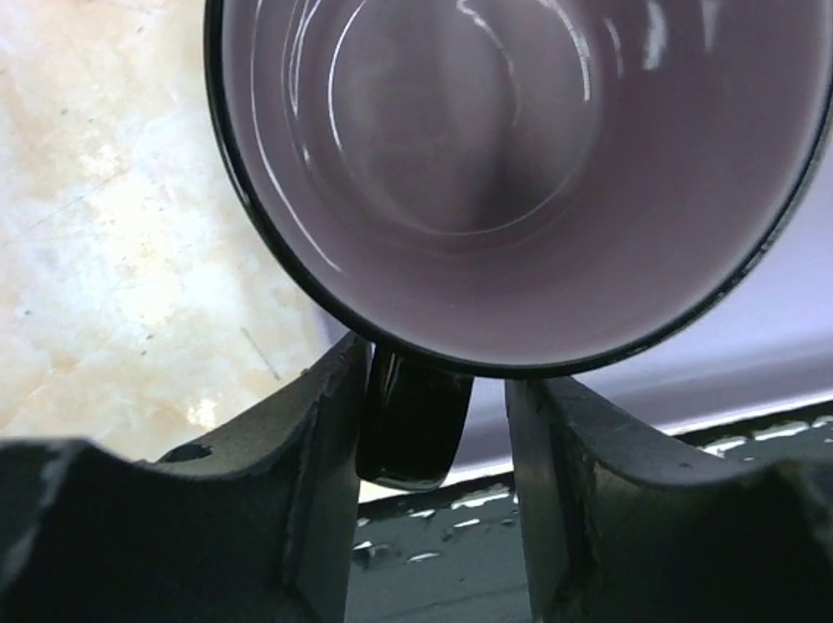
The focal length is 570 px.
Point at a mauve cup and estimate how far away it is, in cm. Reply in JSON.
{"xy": [517, 141], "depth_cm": 15.1}
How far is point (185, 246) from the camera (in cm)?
16.5
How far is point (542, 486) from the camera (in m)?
0.090
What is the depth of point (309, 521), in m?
0.078
